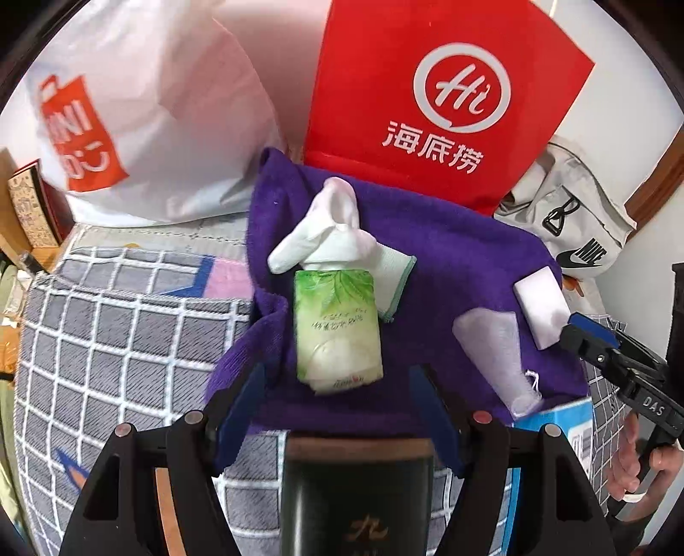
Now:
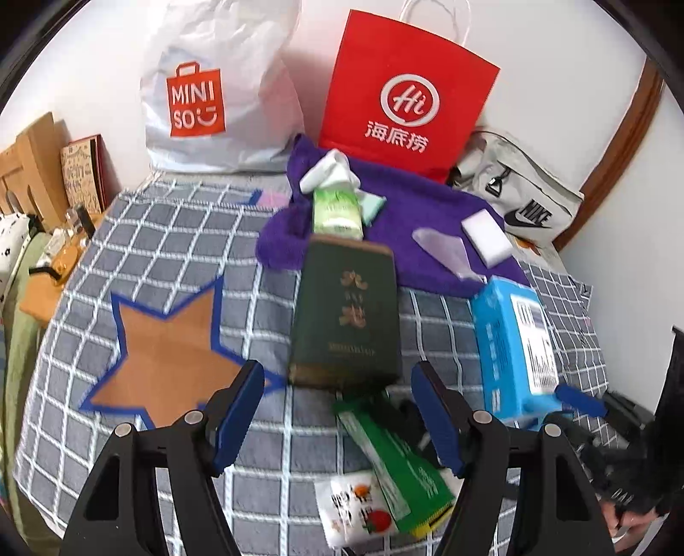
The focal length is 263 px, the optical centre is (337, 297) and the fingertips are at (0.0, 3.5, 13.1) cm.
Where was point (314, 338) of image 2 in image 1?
out of view
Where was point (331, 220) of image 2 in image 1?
[326, 349]
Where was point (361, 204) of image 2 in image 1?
[377, 285]
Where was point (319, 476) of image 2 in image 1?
out of view
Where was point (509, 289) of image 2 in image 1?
[569, 420]
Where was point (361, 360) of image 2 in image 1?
out of view
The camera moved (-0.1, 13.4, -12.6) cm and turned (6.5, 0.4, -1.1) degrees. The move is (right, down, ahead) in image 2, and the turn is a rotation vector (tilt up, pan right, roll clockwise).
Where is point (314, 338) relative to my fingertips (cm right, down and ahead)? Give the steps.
Same point in image 1: out of view, so can't triangulate
Estimated depth ~ 16.9 cm
Right of the camera = (x - centre x) * depth / focal length = (314 - 337) * 16.9 / 263 = -1.5 cm
Down from the camera = (y - centre y) * depth / focal length = (338 - 297) * 16.9 / 263 = 2.6 cm
From the fingertips = (right, down, depth) - fingertips = (-1.5, 2.6, 16.9) - (0.0, 3.5, 13.1) = (-1.5, -0.9, 3.8) cm
Would closing now pinch that exact spot? no
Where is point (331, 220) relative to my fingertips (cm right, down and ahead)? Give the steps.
Same point in image 1: (326, 349)
Lens distortion: small
Corrected for the turn = (326, 349) rotated by (-6.5, -0.4, 1.1) degrees = (322, 381)
Disparity in y = 381 - 220 = 161 px
Pixels from centre = 381 - 297 = 84 px
Depth = (focal length * move down - pixels from centre * move ahead) / disparity = (263 * 13.4 - 84 * (-12.6)) / 161 = (3524.2 - (-1058.4)) / 161 = 4582.6 / 161 = 28.5 cm
Right of the camera ~ -0.8 cm
Down from the camera ~ -8.5 cm
From the fingertips = (right, down, depth) - fingertips = (-0.8, -8.5, 28.5) - (0.0, 3.5, 13.1) = (-0.8, -12.0, 15.4) cm
Would closing now pinch that exact spot? no
